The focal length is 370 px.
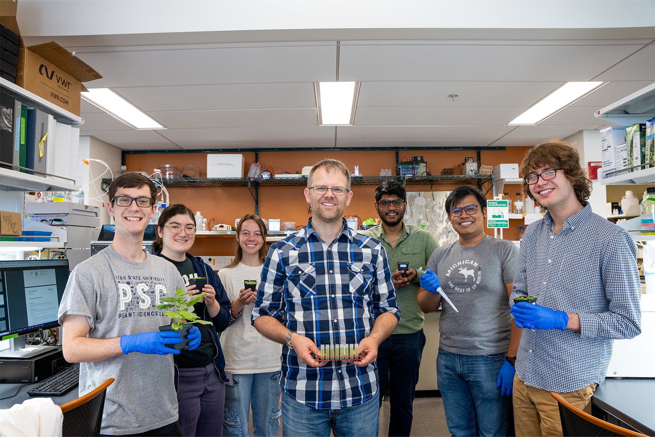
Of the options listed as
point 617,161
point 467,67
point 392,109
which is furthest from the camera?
point 392,109

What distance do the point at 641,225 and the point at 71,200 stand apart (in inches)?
159

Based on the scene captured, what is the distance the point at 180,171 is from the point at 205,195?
48 cm

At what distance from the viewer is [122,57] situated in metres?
2.74

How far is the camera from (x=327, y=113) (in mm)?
3893

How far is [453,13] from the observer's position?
2428 mm

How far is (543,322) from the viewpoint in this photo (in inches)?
53.6

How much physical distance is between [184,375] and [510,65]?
3.09 m

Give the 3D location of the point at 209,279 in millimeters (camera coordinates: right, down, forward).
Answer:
(-667, 344, 2111)

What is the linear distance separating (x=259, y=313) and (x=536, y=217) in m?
4.46

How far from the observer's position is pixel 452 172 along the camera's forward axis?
5.03 metres

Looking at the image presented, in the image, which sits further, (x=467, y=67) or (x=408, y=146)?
(x=408, y=146)

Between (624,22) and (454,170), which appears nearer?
(624,22)

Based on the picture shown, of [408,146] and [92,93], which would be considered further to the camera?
[408,146]

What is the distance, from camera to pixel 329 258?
1478 mm

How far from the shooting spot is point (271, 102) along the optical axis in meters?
3.56

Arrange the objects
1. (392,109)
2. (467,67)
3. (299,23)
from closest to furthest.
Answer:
(299,23), (467,67), (392,109)

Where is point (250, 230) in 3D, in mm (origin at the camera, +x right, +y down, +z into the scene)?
(-498, 80, 2418)

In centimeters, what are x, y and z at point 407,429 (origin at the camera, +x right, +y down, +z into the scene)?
(47, 125, 222)

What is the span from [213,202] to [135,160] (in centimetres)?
127

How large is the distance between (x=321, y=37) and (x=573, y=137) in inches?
154

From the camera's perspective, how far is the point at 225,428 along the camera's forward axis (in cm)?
215

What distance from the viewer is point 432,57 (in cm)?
279
